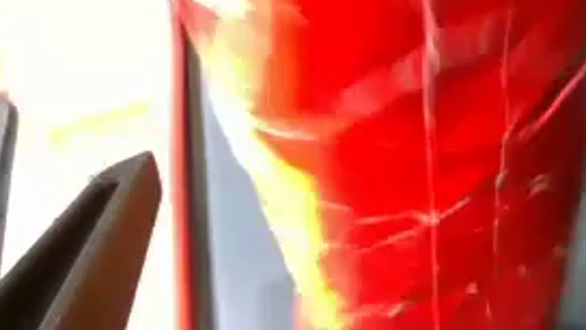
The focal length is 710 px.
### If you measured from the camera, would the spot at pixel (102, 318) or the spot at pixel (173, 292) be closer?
spot at pixel (102, 318)

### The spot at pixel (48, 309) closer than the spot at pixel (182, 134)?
Yes

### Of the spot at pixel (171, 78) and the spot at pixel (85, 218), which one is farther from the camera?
spot at pixel (171, 78)

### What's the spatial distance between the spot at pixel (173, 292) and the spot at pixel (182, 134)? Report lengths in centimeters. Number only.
7.3

